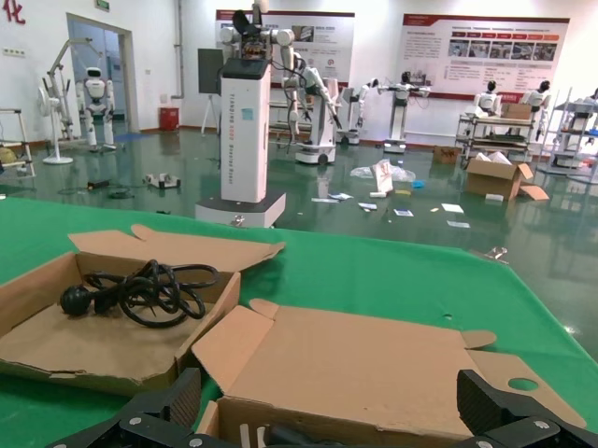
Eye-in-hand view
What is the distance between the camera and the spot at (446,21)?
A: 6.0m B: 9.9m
A: 6.0m

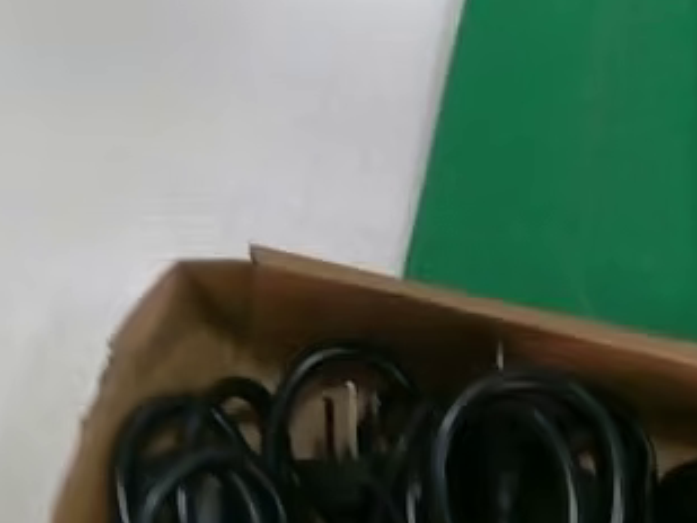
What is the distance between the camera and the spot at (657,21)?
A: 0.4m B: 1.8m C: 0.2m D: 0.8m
A: 0.4m

